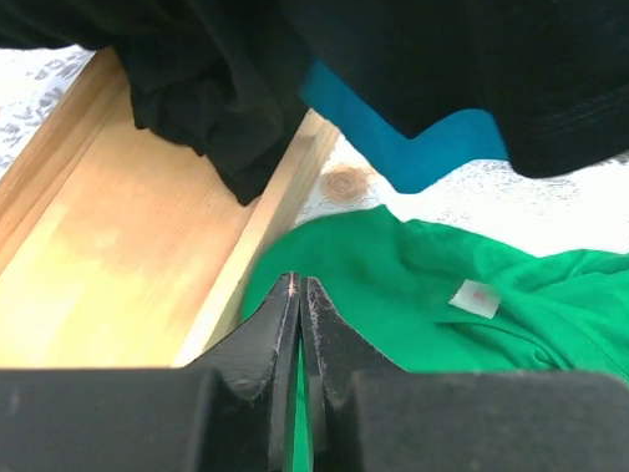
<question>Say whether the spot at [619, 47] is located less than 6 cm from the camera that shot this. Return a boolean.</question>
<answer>False</answer>
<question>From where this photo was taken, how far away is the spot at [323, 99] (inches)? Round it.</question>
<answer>12 in</answer>
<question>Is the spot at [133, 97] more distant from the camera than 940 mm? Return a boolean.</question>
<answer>False</answer>
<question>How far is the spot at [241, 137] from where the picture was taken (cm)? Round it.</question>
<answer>32 cm</answer>
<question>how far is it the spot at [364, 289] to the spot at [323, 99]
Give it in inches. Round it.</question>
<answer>5 in</answer>
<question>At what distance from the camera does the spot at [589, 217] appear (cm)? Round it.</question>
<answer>39 cm</answer>
